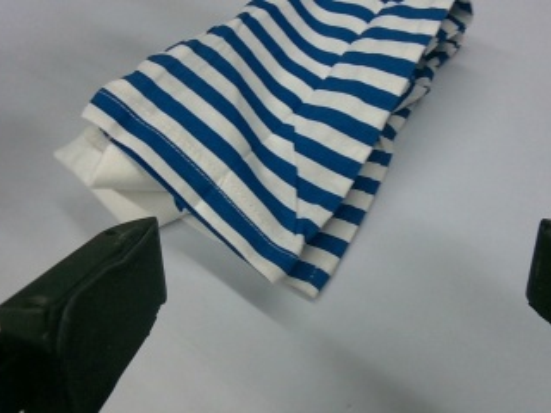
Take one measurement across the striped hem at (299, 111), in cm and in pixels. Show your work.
Actual size ≈ 12.8 cm
Edge pixels: (177, 43), (390, 162)
Apparent size = √((390 − 177)² + (162 − 43)²) = 244 px
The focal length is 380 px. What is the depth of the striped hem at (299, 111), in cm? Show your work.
Depth = focal length × actual size / apparent size = 380 × 12.8 / 244 = 19.9 cm
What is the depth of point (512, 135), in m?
0.203
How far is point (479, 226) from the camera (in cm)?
17.7
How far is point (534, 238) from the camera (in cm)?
17.1
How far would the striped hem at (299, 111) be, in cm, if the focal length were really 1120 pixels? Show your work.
Depth = focal length × actual size / apparent size = 1120 × 12.8 / 244 = 58.8 cm
